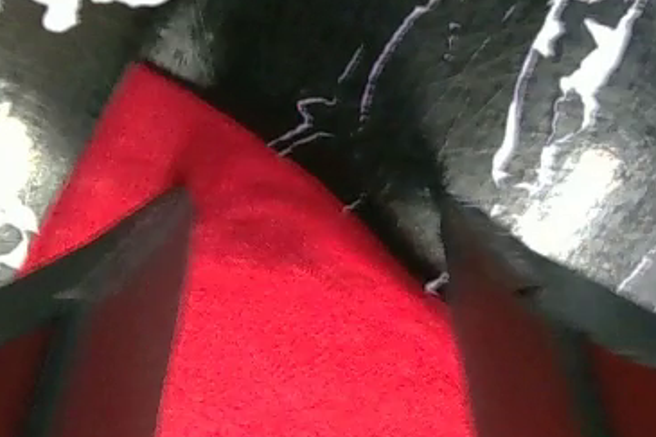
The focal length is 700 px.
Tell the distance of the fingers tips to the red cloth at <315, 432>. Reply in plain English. The distance separating the red cloth at <315, 432> from the fingertips is 0.063 metres.
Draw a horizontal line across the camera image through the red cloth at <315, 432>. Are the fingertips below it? No.
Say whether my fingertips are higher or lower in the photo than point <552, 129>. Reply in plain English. The fingertips are lower in the photo.
